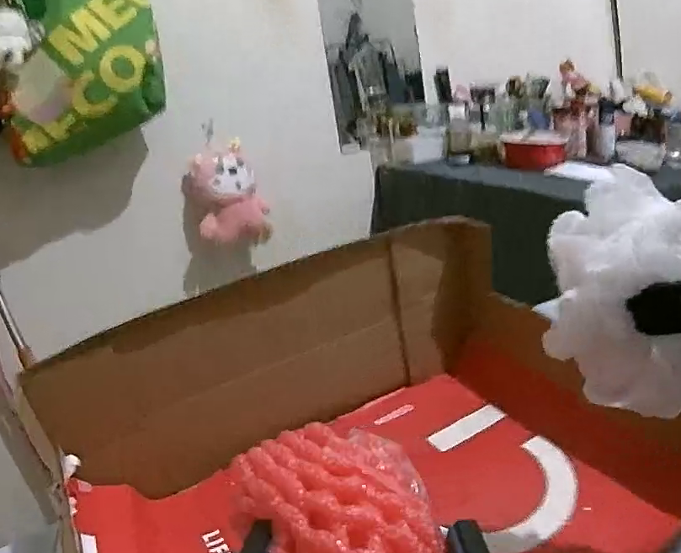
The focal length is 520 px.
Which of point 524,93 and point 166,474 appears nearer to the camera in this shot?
point 166,474

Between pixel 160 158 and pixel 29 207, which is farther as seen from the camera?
pixel 160 158

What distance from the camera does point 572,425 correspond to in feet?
1.12

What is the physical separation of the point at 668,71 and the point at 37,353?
224.5 cm

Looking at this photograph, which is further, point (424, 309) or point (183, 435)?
point (424, 309)

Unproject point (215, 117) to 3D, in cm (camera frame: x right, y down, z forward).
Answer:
(-29.3, -38.8, 116.7)

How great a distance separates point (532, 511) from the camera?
11.23 inches

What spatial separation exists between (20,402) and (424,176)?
1.08m

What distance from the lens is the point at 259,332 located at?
363 mm

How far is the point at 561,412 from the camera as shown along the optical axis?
0.35 meters

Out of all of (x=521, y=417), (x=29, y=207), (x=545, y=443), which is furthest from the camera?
(x=29, y=207)

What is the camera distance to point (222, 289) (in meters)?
0.34

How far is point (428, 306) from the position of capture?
1.398 ft

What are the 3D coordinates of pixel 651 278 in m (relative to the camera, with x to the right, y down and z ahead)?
(0.103, -0.005, 0.152)

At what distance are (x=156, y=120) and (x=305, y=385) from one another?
0.93 metres

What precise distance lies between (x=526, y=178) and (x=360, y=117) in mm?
492

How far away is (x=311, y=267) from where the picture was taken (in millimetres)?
371

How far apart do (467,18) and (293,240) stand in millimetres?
883

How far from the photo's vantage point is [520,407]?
1.253 feet

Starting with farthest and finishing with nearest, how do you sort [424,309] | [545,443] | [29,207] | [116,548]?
[29,207], [424,309], [545,443], [116,548]

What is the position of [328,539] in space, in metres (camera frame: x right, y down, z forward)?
(-0.003, 0.053, 0.095)

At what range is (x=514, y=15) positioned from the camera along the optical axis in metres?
1.52

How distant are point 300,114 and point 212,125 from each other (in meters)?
0.23
